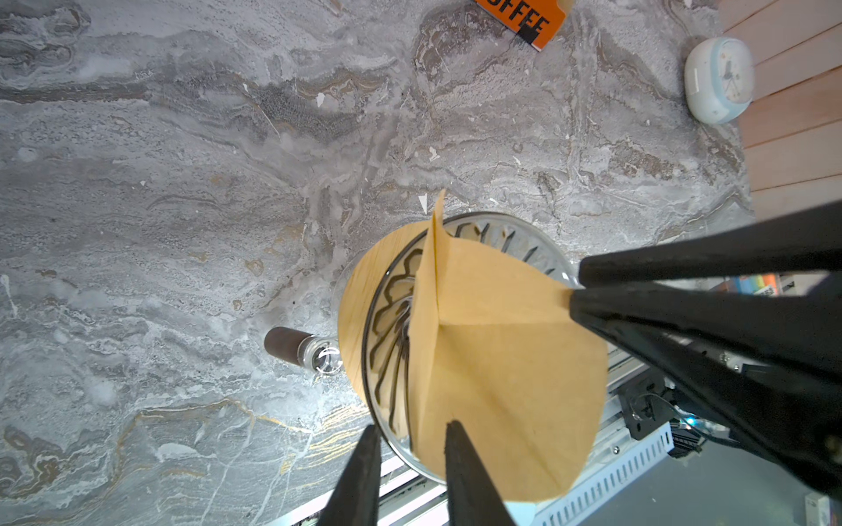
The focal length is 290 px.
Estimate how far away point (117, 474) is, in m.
0.231
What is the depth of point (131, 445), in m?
0.234
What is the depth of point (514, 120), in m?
0.340
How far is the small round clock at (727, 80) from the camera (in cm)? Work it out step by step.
True size ≈ 9.4 cm
Edge pixels: (684, 80), (754, 80)
Size in the image = 754 - 684 = 70 px
Depth = focal length * true size / size in the image = 290 * 9.4 / 70 = 38.9 cm
